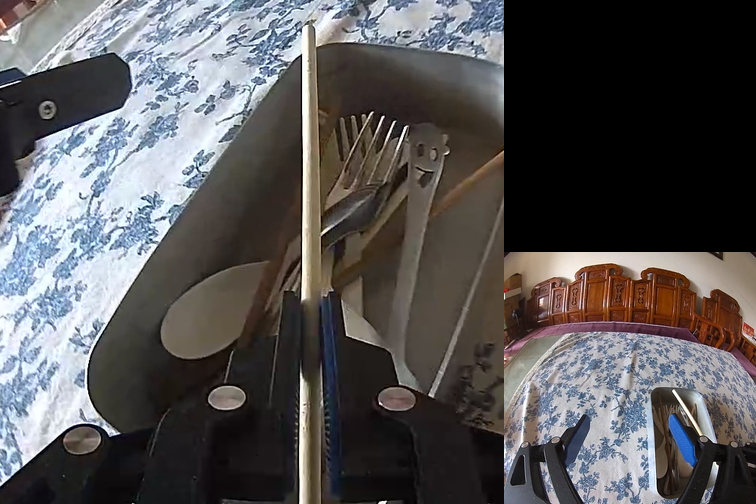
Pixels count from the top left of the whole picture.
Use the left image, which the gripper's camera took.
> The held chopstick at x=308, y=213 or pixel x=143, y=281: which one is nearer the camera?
The held chopstick at x=308, y=213, it seems.
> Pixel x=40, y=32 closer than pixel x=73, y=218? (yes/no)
no
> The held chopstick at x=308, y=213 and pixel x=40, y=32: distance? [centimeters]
63 cm
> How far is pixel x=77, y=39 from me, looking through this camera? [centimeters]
I'd estimate 49 cm.
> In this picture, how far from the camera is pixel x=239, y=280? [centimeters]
Close to 21 cm.
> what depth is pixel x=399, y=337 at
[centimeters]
Around 18 cm.
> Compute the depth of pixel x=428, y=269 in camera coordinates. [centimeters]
Maybe 20 cm.
